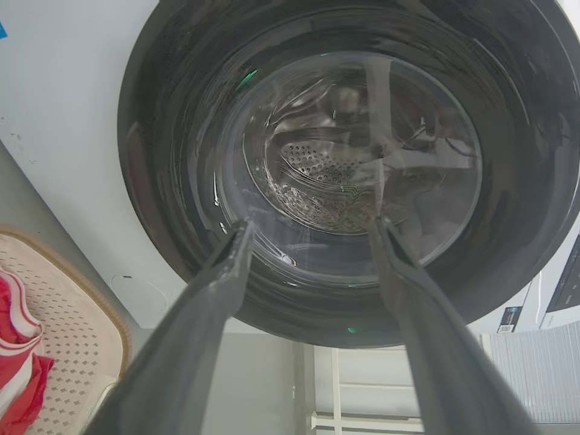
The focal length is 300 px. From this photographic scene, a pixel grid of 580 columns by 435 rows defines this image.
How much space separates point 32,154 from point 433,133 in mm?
529

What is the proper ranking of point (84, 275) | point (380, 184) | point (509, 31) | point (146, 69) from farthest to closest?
point (84, 275) > point (380, 184) > point (146, 69) > point (509, 31)

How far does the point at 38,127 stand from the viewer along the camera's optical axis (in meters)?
0.40

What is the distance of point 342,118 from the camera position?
352 millimetres

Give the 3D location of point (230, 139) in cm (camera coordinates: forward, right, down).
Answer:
(35.6, -6.9, -9.2)

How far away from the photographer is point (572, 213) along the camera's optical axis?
26.5cm

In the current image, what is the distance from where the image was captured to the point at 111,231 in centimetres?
48.2

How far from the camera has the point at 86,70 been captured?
1.122 feet

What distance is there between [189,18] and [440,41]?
0.22 meters

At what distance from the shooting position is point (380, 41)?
0.25 m

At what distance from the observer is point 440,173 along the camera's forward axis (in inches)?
13.11

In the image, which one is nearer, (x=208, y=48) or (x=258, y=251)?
(x=208, y=48)

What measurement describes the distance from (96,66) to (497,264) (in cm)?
50.6

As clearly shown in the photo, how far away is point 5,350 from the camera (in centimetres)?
39.5

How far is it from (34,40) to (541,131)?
53.6cm

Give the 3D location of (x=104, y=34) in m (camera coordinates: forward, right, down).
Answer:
(0.315, -0.193, -0.191)

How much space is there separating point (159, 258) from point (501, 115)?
0.49 metres

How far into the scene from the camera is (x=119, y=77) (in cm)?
33.7

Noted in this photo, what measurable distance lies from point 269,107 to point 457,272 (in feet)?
0.99

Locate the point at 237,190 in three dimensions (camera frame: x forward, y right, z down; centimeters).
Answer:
(40.3, -6.9, -3.7)

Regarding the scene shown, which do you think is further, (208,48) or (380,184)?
(380,184)

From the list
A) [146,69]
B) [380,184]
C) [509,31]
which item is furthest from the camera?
[380,184]
